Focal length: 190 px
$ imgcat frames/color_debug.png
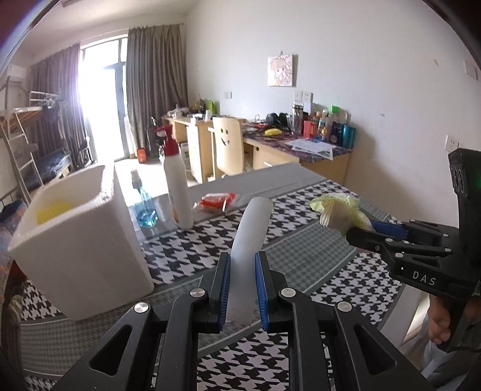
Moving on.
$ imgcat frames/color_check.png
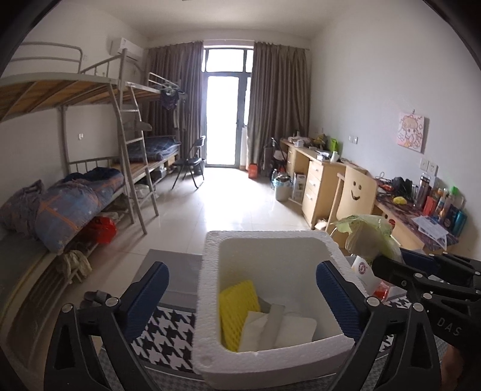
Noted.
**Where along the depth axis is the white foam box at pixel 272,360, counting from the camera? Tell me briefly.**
It's roughly 99 mm from the lens.

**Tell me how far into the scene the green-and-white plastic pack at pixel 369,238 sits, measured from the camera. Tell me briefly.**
Maybe 121 mm.

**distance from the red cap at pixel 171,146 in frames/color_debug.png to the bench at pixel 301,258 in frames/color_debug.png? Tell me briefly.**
Somewhere around 287 mm.

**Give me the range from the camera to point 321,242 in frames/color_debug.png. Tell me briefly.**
The depth is 327 mm.

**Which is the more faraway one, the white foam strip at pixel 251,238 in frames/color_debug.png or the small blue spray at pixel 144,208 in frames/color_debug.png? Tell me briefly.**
The small blue spray is further away.

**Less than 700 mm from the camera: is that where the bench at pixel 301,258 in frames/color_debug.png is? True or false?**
True

